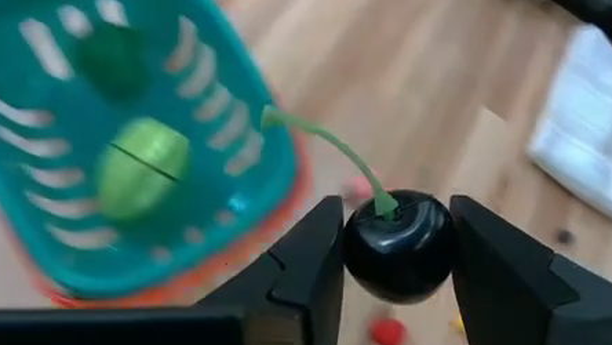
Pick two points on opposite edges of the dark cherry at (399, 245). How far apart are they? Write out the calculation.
Actual span ~ 2.5 cm
Edge pixels: (399, 191), (399, 304)
Span in pixels = 304 - 191 = 113 px
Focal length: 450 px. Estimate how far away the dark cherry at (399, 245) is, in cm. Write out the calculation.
Distance from the camera = focal length * actual span / span in pixels = 450 * 2.5 / 113 = 10.0 cm
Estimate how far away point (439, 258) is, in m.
0.094
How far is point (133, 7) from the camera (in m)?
0.351
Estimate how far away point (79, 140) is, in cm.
34.6
